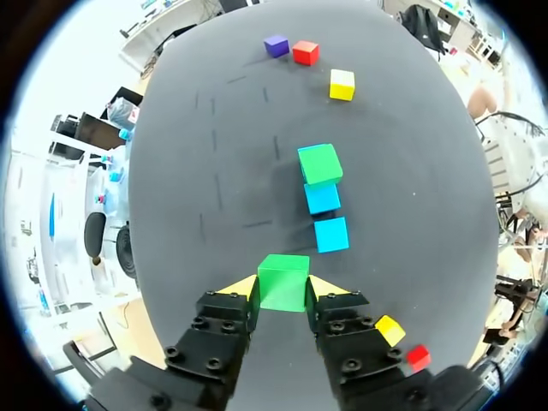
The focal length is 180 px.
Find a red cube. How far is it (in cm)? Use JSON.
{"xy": [301, 57], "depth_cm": 20.2}
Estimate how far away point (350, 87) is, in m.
0.173
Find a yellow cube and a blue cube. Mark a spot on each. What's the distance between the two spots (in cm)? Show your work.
Yellow cube: at (341, 85), depth ≈ 17.4 cm
Blue cube: at (331, 235), depth ≈ 16.5 cm
Difference in the image plane ≈ 17.8 cm
Depth difference = 17.4 - 16.5 = 0.9 cm
Distance = √(difference in the image plane² + depth difference²) = √(17.8² + 0.9²) = 17.8 cm
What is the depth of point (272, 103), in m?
0.217
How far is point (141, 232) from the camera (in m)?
0.239
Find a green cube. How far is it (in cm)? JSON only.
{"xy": [282, 273], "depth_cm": 10.3}
